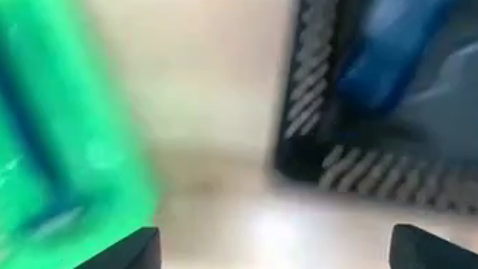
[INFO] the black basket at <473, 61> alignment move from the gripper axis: 7.8 cm to the right / 3.3 cm up
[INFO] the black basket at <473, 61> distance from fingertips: 11.9 cm
